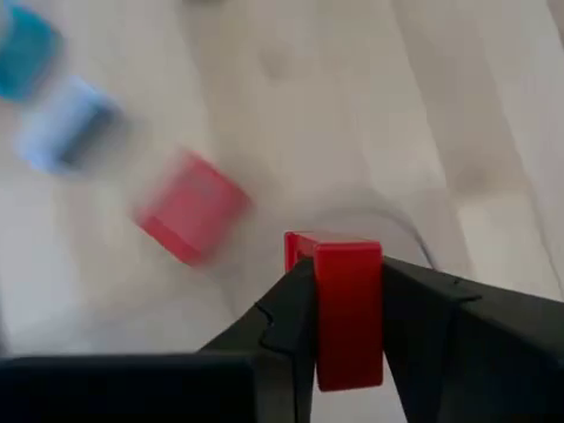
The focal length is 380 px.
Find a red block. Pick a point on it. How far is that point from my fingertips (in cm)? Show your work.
Where the fingertips would meet: pixel (348, 275), depth ~ 10.9 cm
Red block: pixel (349, 308), depth ~ 8.5 cm
Ahead = object depth - fingertip depth = 8.5 - 10.9 = -2.4 cm
Right of the fingertips ~ -0.2 cm
Down from the fingertips ~ 0.3 cm
Distance = sqrt(ahead**2 + right**2 + down**2) = sqrt((-2.4)**2 + (-0.2)**2 + 0.3**2) = 2.4 cm
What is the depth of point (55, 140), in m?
0.259
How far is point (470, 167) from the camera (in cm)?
23.6
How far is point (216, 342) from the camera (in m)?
0.060
